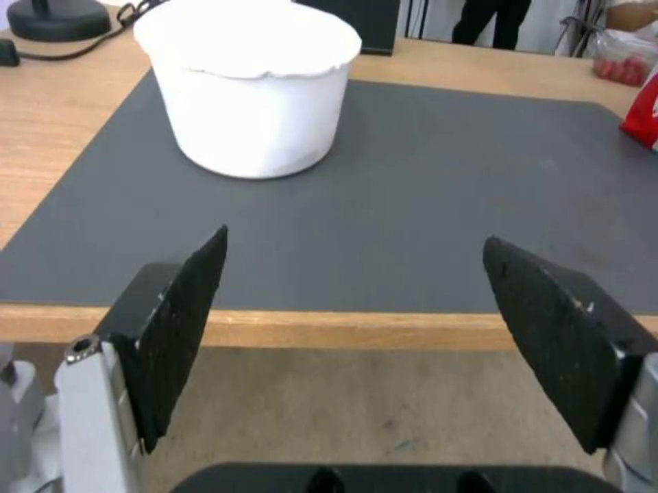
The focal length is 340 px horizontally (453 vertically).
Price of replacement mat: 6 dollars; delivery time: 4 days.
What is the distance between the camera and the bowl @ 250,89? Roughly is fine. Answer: 28 centimeters
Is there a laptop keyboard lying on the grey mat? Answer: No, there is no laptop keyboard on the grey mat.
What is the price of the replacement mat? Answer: The replacement mat is priced at 6 dollars.
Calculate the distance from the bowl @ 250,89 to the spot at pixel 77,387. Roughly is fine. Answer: 25 centimeters
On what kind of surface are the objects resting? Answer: A wooden table with a dark grey mat.
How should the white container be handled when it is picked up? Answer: It should be gripped gently so that its sides are not crushed.
